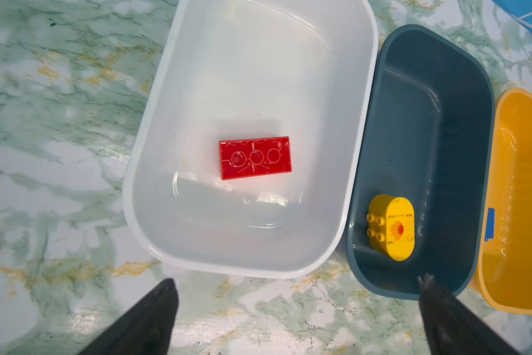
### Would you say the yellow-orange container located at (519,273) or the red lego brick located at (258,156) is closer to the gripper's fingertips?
The red lego brick

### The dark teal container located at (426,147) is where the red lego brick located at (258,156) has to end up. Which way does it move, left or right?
Right

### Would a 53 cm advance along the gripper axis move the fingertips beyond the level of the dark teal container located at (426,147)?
Yes

